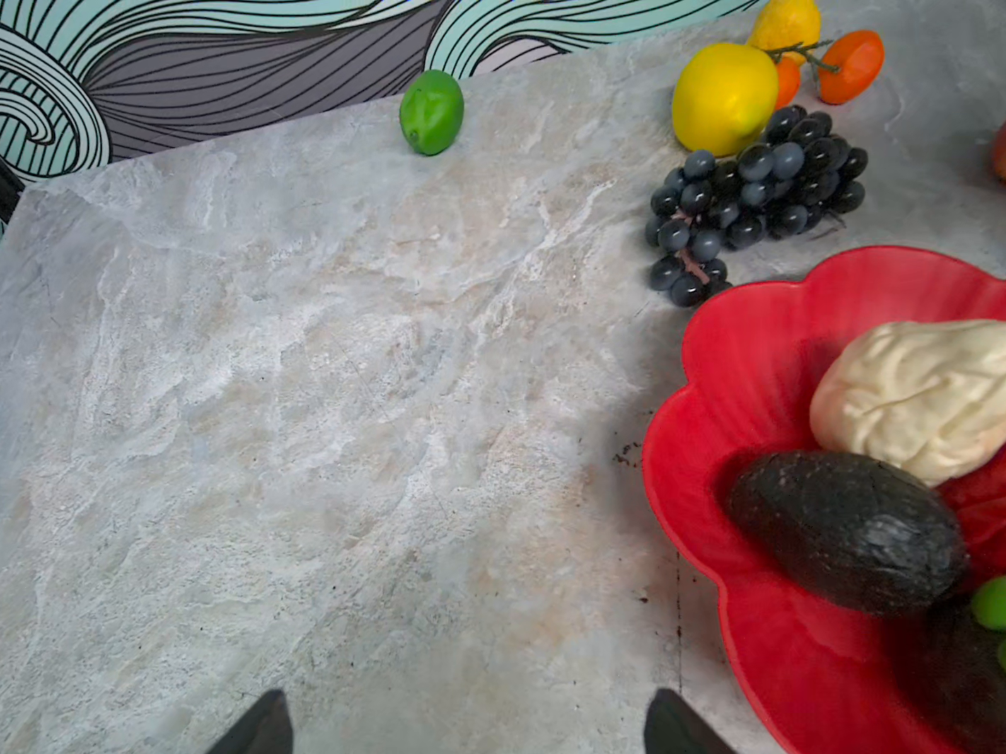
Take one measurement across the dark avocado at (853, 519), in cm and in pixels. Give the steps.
Physical size ≈ 5.7 cm
Edge pixels: (817, 593), (882, 462)
Apparent size = √((882 - 817)² + (593 - 462)²) = 146 px
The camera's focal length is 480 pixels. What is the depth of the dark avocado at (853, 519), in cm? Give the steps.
Distance = focal length × physical size / apparent size = 480 × 5.7 / 146 = 18.7 cm
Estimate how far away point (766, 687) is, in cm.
16.8
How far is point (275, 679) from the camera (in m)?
0.23
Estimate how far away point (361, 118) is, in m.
0.47
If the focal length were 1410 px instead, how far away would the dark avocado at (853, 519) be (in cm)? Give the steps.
Distance = focal length × physical size / apparent size = 1410 × 5.7 / 146 = 55.0 cm
